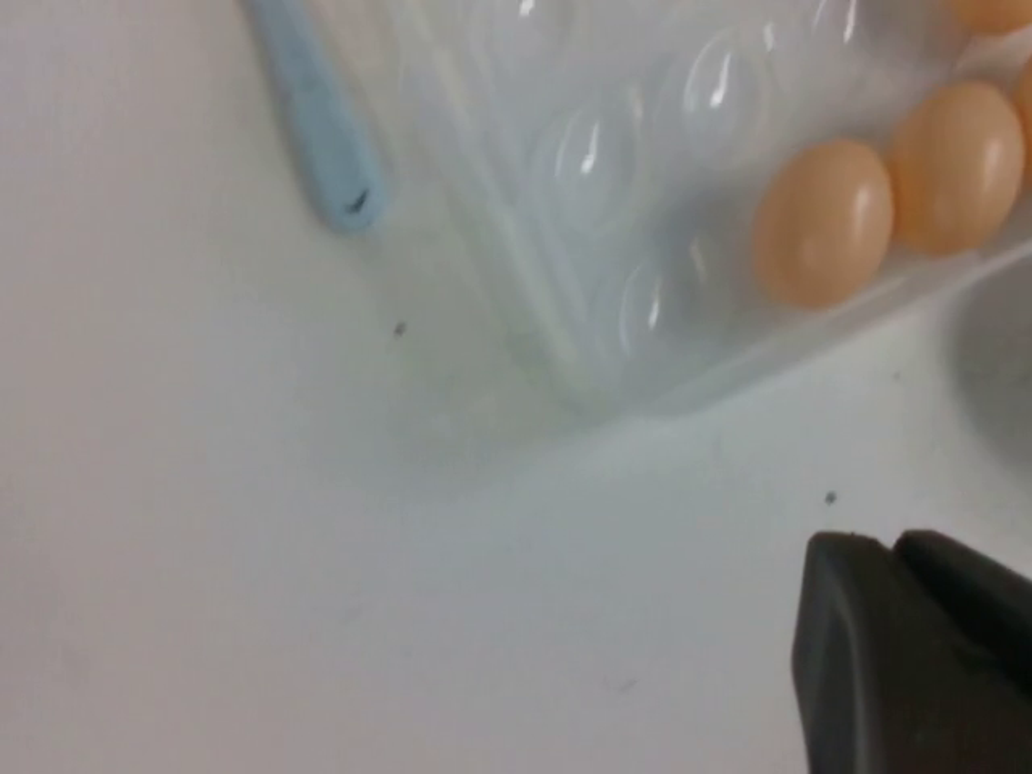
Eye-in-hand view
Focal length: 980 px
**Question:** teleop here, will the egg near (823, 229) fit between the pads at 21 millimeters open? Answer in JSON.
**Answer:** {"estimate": false}

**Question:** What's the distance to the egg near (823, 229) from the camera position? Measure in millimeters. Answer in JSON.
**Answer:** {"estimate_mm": 304}

